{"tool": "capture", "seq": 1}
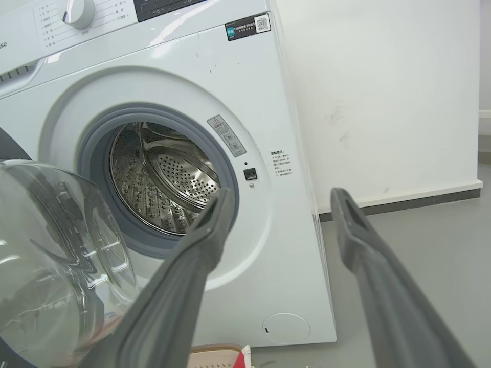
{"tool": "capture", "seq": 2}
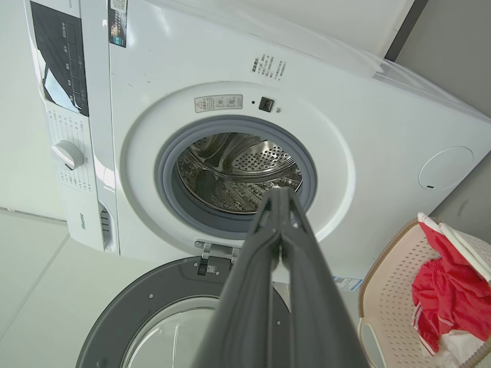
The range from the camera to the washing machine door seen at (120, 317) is 0.565 metres.
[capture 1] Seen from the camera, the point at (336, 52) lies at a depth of 0.856 metres.
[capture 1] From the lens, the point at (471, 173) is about 0.911 metres away.
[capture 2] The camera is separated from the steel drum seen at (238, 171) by 0.976 metres.
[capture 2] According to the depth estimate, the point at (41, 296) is 1.031 metres from the camera.
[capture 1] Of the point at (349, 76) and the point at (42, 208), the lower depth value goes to the point at (42, 208).
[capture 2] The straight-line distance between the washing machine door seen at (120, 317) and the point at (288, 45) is 0.621 metres.
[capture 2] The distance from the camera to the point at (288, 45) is 0.358 metres.
